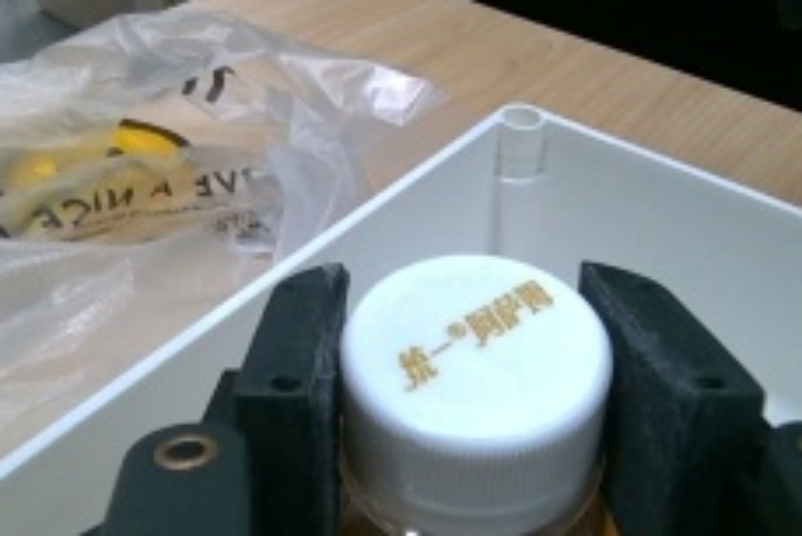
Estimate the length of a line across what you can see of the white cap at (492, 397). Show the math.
True span: about 2.7 cm
Edge pixels: (348, 397), (604, 397)
Apparent span = 604 - 348 = 256 px
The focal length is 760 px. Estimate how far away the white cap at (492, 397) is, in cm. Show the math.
Distance = focal length * true span / apparent span = 760 * 2.7 / 256 = 8.0 cm
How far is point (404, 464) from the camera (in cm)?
7.6
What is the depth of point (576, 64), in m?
0.511
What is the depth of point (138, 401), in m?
0.200
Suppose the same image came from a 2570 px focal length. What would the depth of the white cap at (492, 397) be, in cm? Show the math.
Distance = focal length * true span / apparent span = 2570 * 2.7 / 256 = 27.1 cm
